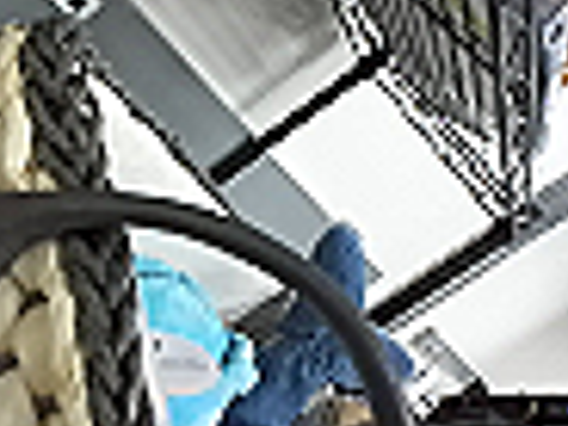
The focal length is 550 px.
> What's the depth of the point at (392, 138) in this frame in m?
Roughly 1.08 m
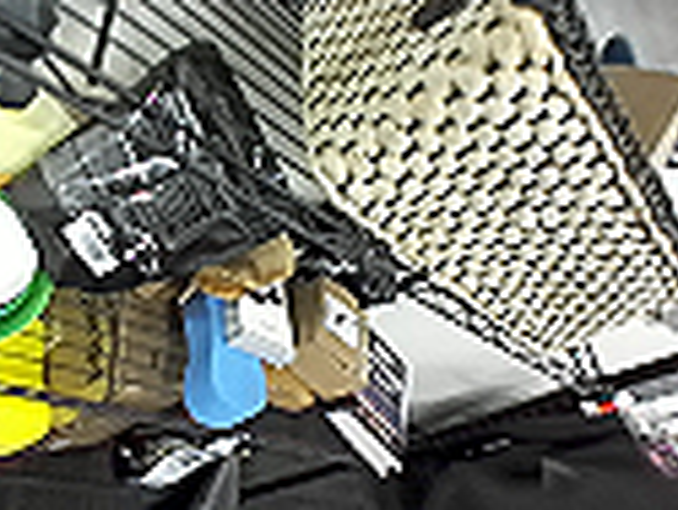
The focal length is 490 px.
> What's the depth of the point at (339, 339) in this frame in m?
Roughly 0.84 m
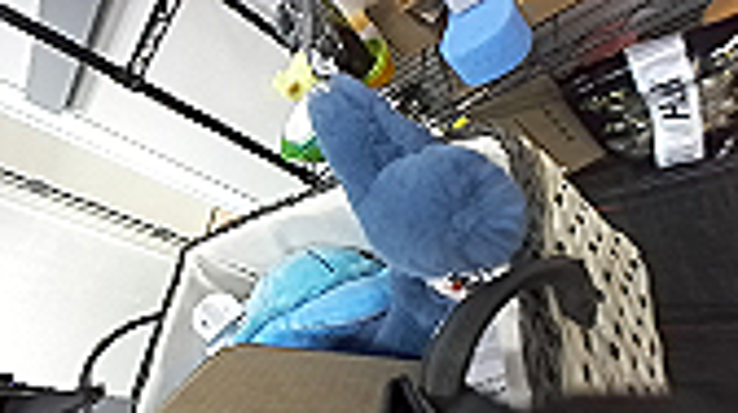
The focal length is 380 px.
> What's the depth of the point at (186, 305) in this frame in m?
Roughly 0.40 m
